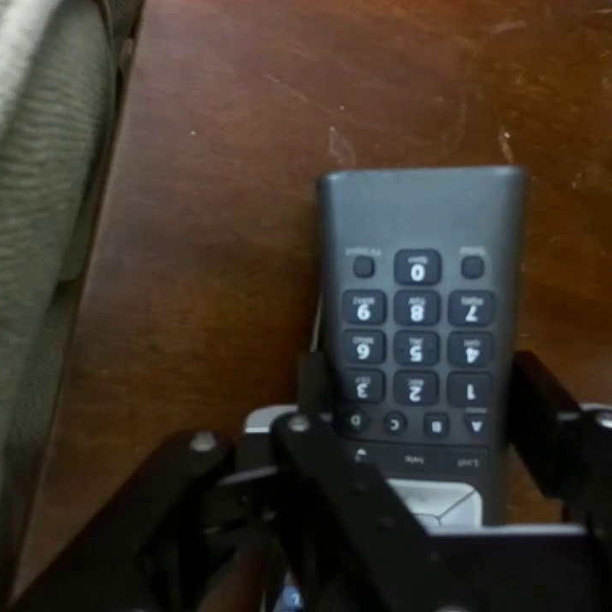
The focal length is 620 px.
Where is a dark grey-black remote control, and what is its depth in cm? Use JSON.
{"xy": [421, 230], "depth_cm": 14.4}
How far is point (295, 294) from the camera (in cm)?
23.8
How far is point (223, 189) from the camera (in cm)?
22.9
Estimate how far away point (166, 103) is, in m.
0.223
